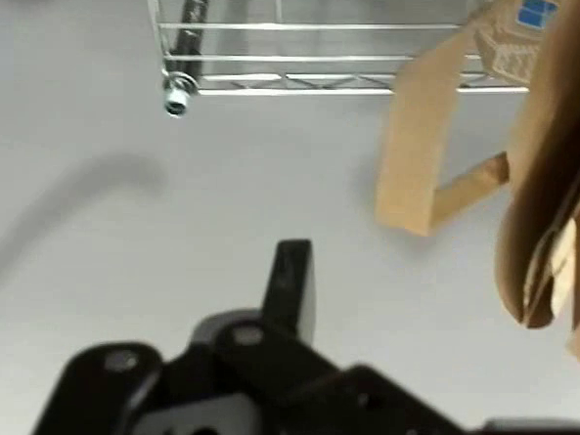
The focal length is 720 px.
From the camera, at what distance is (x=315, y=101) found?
0.81 meters

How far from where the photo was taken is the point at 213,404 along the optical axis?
116 mm

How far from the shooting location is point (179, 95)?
22.83 inches

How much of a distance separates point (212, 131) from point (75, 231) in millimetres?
180

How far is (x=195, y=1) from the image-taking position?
0.65m

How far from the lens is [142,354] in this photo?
11.3 cm

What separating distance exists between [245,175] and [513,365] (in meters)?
0.31

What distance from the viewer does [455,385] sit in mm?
585

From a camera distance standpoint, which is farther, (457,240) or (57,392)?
(457,240)

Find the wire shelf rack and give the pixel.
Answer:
(326,81)

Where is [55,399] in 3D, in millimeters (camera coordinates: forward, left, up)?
(104, 32, -25)

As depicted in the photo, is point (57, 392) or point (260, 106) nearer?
point (57, 392)

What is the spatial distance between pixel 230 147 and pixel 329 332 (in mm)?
236

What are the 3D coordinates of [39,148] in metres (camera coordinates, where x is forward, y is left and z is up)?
(0.708, 0.232, 0.066)

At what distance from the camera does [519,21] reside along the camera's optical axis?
44.4 centimetres

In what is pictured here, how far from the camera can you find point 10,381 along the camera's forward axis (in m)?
0.55

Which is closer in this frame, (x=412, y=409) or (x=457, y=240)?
(x=412, y=409)

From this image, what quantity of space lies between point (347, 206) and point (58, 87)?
322mm
